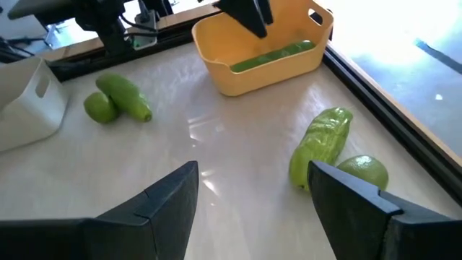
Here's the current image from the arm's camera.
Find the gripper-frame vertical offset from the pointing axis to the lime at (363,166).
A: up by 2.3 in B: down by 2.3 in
B

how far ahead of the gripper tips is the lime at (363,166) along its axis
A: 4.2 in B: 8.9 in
A

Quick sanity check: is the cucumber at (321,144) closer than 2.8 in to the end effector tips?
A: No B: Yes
A

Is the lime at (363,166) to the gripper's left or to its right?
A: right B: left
A

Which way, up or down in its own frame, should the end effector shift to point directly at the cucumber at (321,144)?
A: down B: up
A

